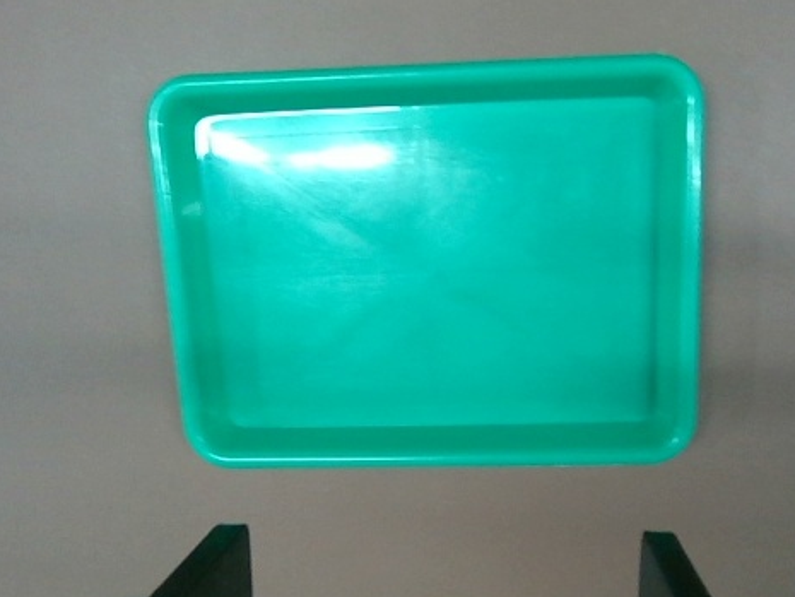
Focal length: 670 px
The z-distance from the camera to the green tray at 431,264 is 44 cm.
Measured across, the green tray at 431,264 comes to 34 cm.
